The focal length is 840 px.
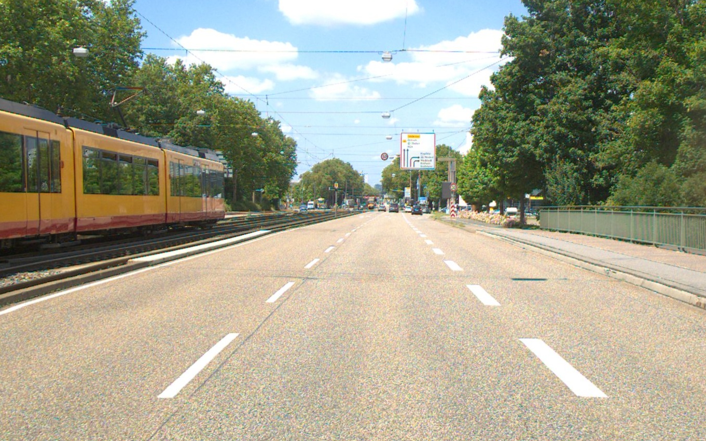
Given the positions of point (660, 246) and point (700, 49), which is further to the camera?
point (700, 49)

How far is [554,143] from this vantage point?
4281 cm

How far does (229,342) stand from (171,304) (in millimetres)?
3457

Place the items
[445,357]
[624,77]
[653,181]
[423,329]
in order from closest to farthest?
[445,357] < [423,329] < [653,181] < [624,77]

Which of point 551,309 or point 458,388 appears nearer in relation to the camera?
point 458,388

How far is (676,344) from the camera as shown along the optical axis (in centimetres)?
908

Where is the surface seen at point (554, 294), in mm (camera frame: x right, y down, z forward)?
(3361, 1178, 13843)

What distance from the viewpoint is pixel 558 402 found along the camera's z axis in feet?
21.2

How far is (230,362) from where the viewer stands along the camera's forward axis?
7960mm

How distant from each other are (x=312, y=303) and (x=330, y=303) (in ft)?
0.88

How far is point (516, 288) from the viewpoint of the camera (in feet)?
48.8

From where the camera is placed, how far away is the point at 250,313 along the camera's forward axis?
11397 mm

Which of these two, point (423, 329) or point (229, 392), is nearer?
point (229, 392)

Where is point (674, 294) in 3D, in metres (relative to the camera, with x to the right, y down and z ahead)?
(5.34, 1.17, 13.71)

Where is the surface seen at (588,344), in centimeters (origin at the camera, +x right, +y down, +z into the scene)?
(257, 129, 904)

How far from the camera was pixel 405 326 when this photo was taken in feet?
33.6

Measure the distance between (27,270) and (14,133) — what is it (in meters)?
3.59

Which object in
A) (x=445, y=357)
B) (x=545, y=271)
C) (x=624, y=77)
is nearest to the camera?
(x=445, y=357)

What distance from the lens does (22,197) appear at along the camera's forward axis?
806 inches

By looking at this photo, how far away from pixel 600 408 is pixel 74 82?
44.9 meters

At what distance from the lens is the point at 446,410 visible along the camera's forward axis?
622 cm

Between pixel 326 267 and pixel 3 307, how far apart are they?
27.6 feet

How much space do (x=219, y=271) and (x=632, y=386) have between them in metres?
11.8
